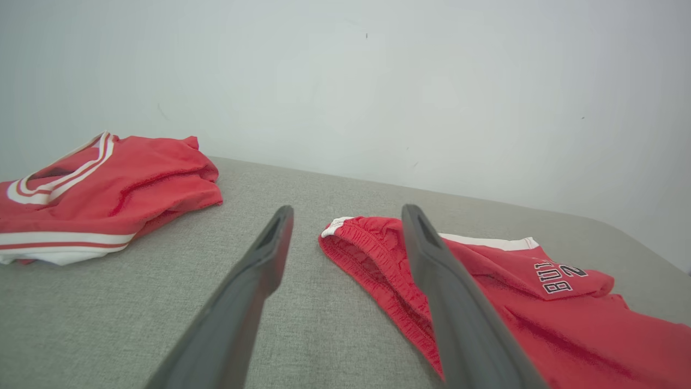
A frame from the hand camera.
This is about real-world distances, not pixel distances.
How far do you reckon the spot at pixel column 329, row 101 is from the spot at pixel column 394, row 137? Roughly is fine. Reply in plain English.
The distance from the spot at pixel column 329, row 101 to the spot at pixel column 394, row 137 is 17 centimeters.
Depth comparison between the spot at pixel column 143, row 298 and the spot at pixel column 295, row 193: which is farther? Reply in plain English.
Between the spot at pixel column 143, row 298 and the spot at pixel column 295, row 193, the more distant from the lens is the spot at pixel column 295, row 193.
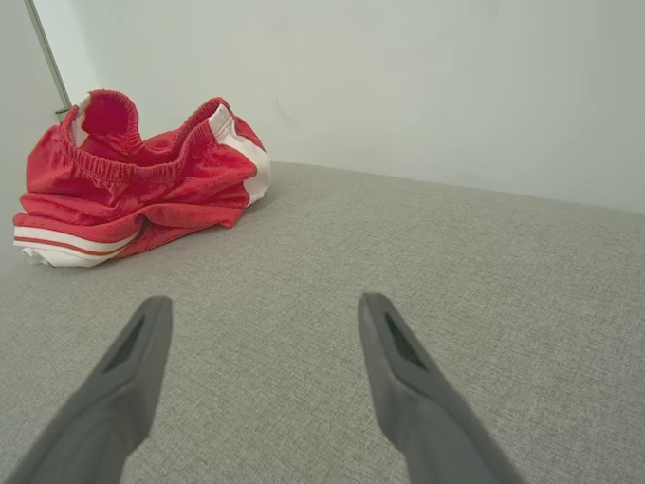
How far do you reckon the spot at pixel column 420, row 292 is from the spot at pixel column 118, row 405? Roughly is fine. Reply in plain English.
The distance from the spot at pixel column 420, row 292 to the spot at pixel column 118, row 405 is 22 centimeters.
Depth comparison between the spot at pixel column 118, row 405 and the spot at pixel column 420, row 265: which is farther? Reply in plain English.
Between the spot at pixel column 118, row 405 and the spot at pixel column 420, row 265, the more distant from the lens is the spot at pixel column 420, row 265.
